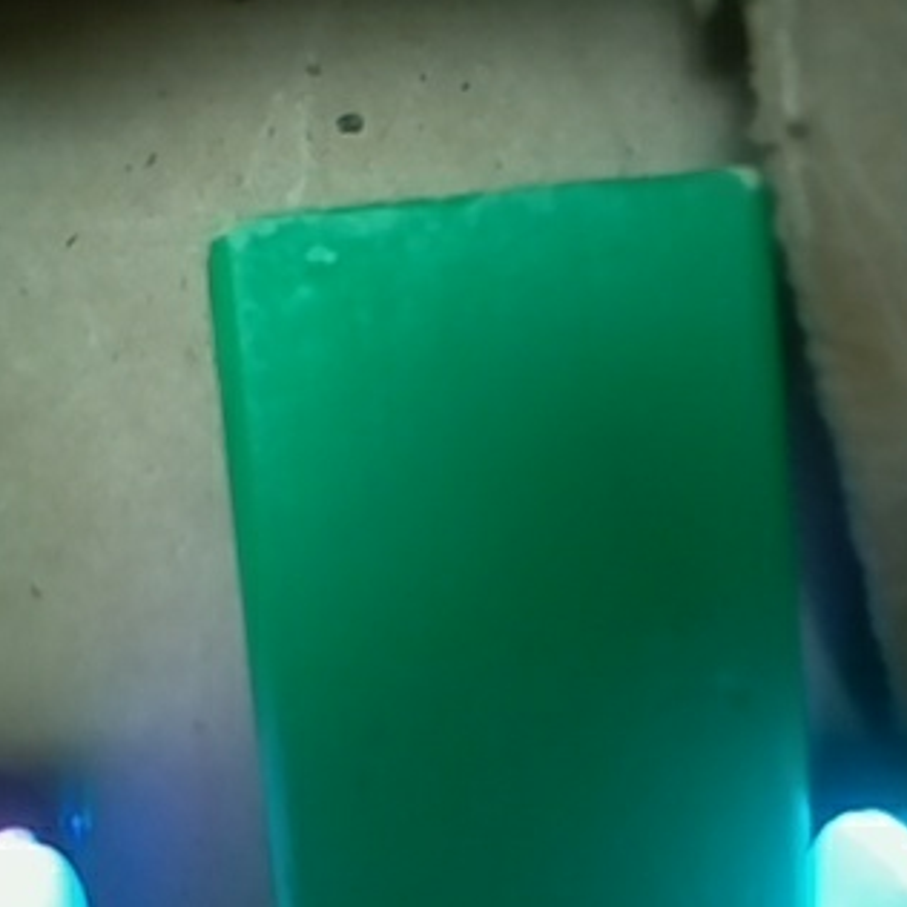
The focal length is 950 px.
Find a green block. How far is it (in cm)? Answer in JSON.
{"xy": [515, 658], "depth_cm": 5.5}
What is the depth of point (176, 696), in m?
0.063
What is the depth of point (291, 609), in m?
0.054
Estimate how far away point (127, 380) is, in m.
0.063
